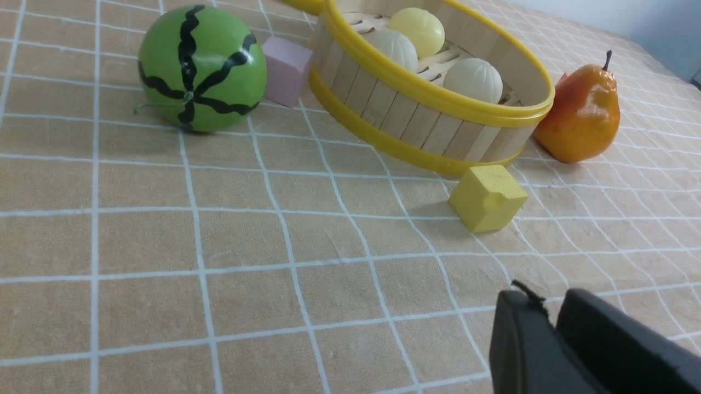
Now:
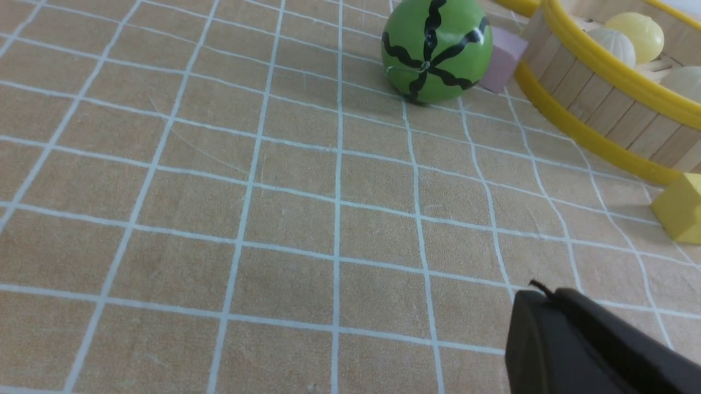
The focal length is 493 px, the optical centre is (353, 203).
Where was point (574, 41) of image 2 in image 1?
[353, 49]
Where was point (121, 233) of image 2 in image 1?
out of view
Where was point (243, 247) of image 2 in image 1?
out of view
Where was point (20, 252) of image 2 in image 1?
out of view
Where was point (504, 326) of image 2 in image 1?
[305, 379]
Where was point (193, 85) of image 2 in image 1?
out of view
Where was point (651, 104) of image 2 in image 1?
[432, 104]
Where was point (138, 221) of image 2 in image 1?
out of view
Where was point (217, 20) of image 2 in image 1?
out of view
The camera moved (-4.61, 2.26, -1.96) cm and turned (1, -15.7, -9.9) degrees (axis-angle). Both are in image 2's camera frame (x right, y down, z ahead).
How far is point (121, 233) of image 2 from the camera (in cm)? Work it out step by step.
In image 1: out of view, so can't triangulate
Depth by eye ≈ 19.7 cm
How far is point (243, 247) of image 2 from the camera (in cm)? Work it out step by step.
In image 1: out of view, so can't triangulate
Depth by eye ≈ 21.4 cm
